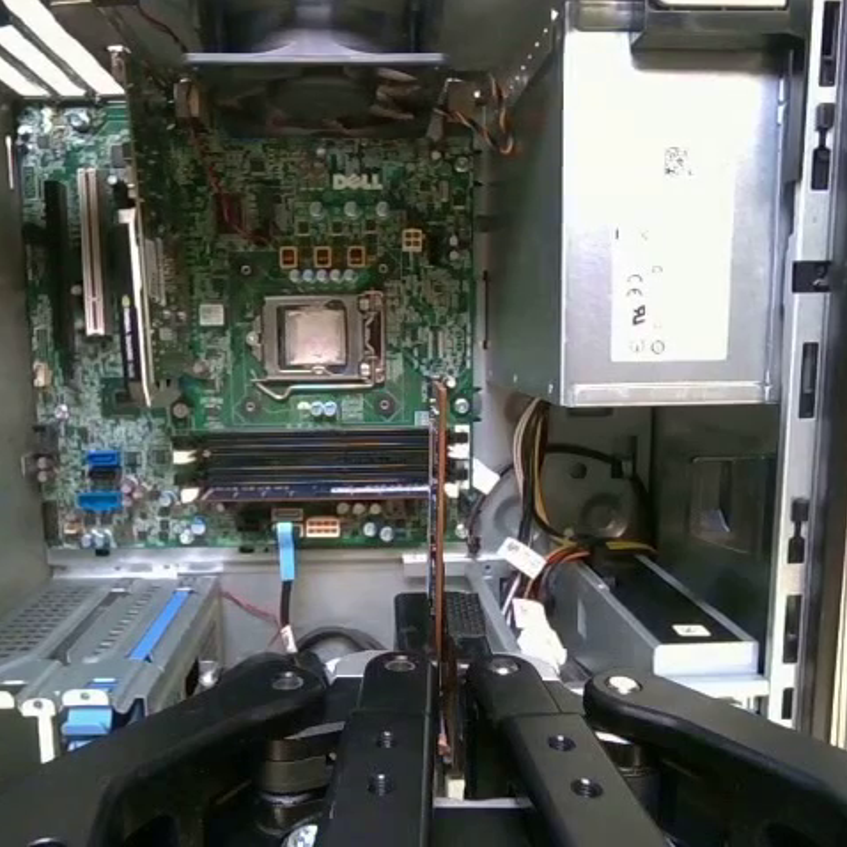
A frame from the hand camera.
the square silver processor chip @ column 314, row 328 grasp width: 0.034 meters
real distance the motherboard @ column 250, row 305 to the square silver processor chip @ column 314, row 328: 0.038 meters
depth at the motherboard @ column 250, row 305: 0.387 meters
